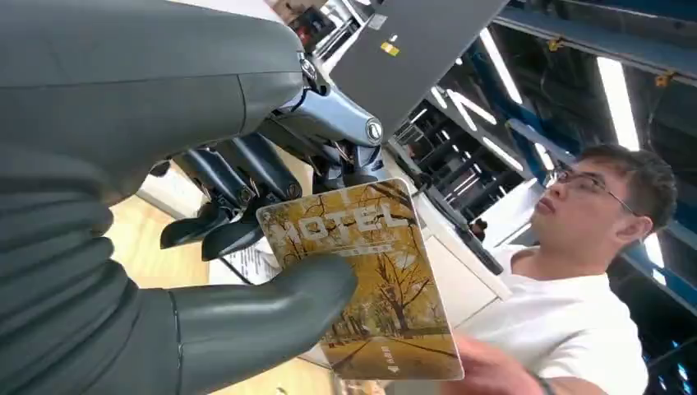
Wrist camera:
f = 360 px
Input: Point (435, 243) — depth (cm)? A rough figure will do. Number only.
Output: 42
